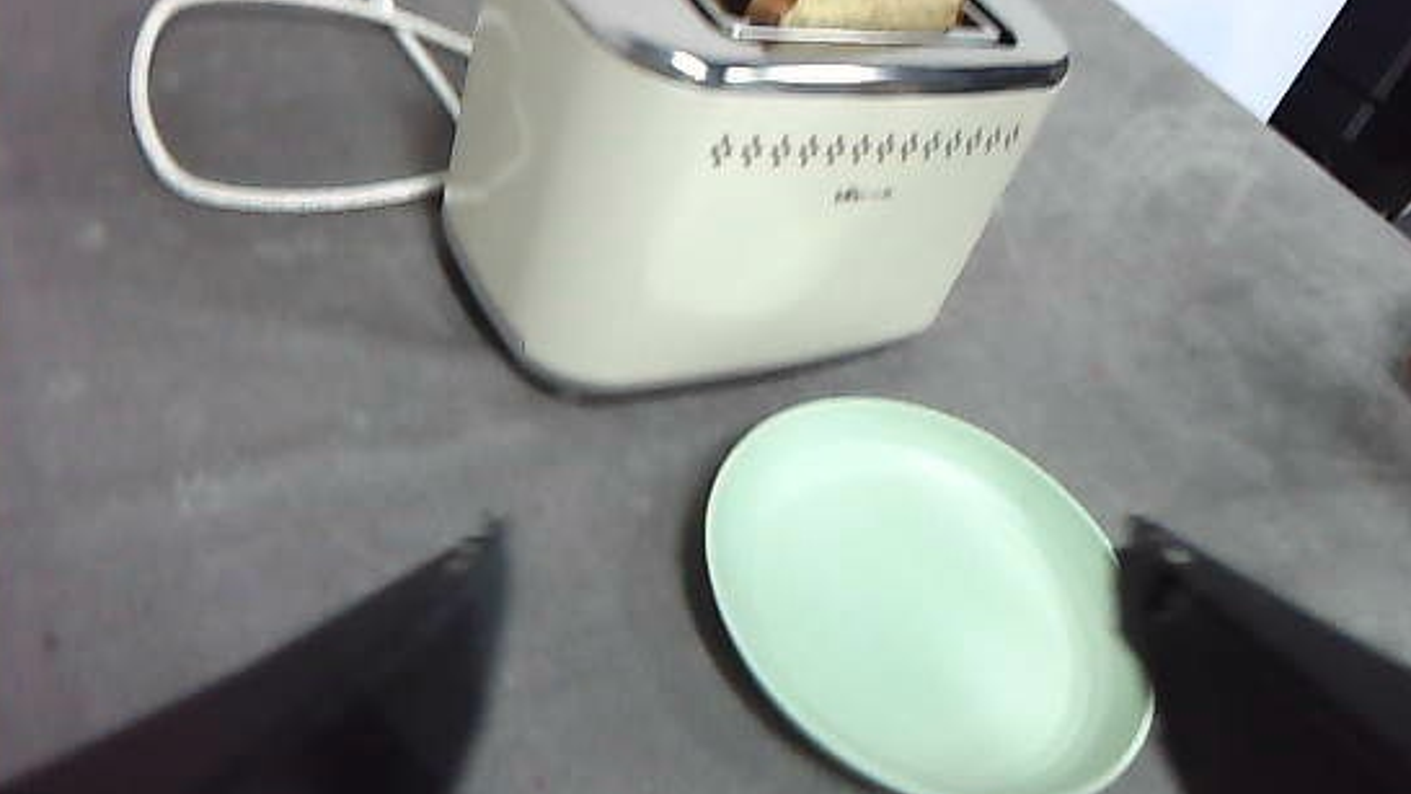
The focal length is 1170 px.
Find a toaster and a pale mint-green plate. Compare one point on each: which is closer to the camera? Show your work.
Toaster: pixel (691, 192), depth ≈ 44.4 cm
Pale mint-green plate: pixel (910, 580), depth ≈ 49.9 cm
Compare the depths: 44.4 < 49.9
Closer to the camera: toaster
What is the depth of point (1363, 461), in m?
0.712
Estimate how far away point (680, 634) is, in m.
0.448
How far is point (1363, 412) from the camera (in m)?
0.754
